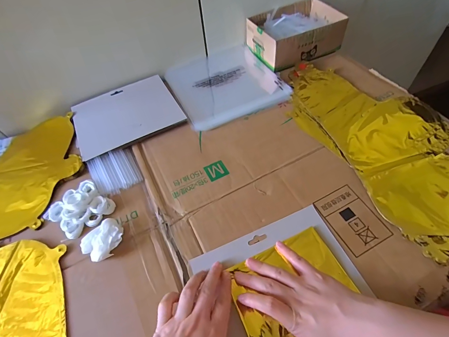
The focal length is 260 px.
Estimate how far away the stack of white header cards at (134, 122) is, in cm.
50.3
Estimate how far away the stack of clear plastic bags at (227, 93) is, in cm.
57.2
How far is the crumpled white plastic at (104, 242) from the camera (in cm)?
35.4
